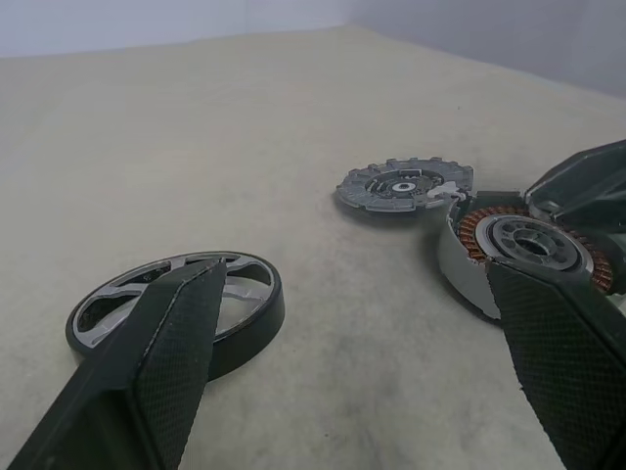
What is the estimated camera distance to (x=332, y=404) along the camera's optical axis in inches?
5.52

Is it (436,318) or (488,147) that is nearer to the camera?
(436,318)

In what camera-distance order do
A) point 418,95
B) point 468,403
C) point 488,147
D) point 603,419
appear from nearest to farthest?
1. point 603,419
2. point 468,403
3. point 488,147
4. point 418,95

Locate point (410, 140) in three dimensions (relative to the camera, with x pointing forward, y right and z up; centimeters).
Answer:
(33.1, 8.4, 8.4)

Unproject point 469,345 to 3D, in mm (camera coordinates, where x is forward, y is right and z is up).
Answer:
(164, 67, -46)

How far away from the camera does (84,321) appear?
0.470ft

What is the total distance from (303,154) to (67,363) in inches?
8.39

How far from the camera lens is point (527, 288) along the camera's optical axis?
0.267ft

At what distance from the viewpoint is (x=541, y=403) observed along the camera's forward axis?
76mm

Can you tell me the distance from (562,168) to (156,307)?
192 millimetres

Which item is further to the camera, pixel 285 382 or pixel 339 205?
pixel 339 205

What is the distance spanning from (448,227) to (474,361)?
0.067 meters

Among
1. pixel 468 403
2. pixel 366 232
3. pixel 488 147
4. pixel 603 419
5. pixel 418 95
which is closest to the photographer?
pixel 603 419

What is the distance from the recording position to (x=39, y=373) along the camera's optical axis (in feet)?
0.474

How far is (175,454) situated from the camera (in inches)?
2.68

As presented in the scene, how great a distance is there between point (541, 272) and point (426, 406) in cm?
8.2

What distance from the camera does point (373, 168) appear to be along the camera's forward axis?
0.266 m

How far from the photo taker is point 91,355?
0.061 metres

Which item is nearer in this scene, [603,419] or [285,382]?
[603,419]

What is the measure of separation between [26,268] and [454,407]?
203mm

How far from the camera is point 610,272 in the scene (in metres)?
0.173

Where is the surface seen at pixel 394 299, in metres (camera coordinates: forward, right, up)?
(0.185, 0.040, -0.029)
